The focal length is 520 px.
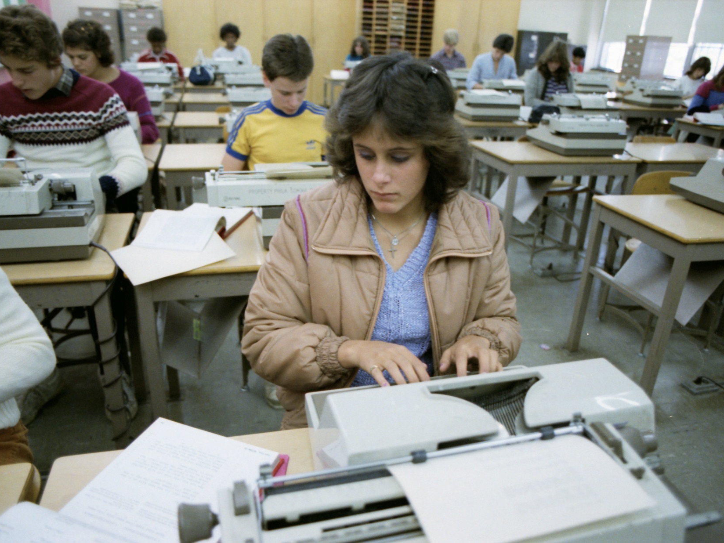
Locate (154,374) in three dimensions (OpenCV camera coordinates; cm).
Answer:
(-70, 35, 176)

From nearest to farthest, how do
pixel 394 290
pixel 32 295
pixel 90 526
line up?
pixel 90 526
pixel 394 290
pixel 32 295

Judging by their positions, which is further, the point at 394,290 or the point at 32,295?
the point at 32,295

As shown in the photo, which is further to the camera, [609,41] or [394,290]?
[609,41]

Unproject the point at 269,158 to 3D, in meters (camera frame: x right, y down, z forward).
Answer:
(-0.44, -0.54, 2.46)

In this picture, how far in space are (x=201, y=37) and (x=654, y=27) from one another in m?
7.18

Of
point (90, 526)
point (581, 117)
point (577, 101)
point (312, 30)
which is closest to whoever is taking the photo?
point (90, 526)

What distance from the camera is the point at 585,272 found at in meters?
2.55

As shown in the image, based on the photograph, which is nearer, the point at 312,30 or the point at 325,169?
the point at 325,169

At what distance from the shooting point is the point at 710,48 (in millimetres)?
7132

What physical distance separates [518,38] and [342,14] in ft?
10.2

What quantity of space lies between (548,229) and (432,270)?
11.2 ft

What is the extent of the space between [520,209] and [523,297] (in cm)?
58

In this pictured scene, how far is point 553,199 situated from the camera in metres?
5.00

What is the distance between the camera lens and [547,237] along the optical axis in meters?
3.73

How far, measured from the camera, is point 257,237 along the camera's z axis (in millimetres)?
1923

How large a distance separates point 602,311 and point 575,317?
0.46 meters

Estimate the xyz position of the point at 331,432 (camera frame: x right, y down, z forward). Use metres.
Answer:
(-0.04, 0.20, 0.63)

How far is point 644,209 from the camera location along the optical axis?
225 centimetres

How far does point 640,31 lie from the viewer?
8516 millimetres

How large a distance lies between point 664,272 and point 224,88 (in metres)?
4.93

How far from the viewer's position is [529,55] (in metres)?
9.03

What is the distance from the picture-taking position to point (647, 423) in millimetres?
672
